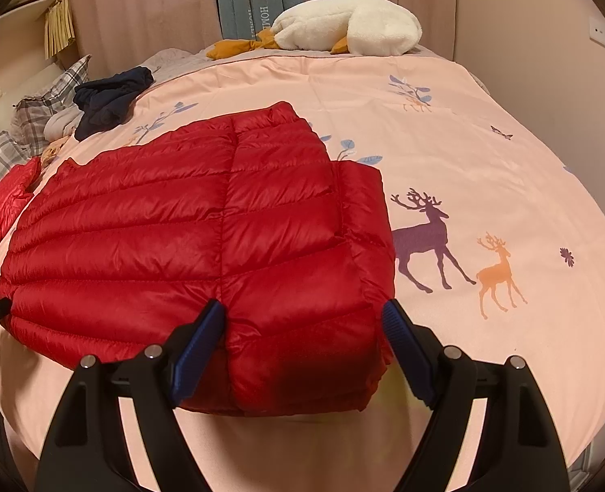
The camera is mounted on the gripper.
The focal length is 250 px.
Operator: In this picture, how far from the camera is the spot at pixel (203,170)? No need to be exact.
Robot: ~0.15 m
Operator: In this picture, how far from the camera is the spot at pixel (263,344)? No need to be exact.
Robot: ~0.10 m
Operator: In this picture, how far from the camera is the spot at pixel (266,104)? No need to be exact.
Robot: ~0.43 m
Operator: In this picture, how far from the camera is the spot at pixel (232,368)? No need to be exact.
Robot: ~0.10 m
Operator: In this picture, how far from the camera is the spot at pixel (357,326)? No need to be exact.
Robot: ~0.11 m
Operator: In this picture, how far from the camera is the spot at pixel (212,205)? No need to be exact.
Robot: ~0.14 m
